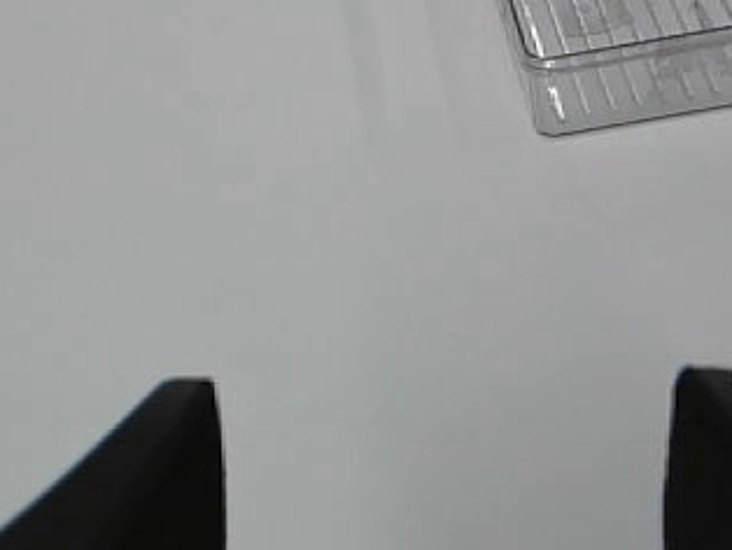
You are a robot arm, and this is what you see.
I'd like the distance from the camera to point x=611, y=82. Point x=611, y=82 sits 17.6 in from the camera.
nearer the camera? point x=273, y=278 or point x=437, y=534 Of point x=273, y=278 and point x=437, y=534, nearest the camera position is point x=437, y=534.
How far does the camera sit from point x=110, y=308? The camera is separated from point x=110, y=308 by 17.4 in.
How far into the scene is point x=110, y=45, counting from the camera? The image puts point x=110, y=45 at a depth of 20.7 in.
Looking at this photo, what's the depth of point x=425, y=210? Point x=425, y=210 is at a depth of 17.8 in.
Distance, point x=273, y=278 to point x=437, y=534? In the real scene, point x=273, y=278 and point x=437, y=534 are separated by 4.7 in, point to point.
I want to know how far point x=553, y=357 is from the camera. Measured from the camera, point x=553, y=357 is 16.0 in away.
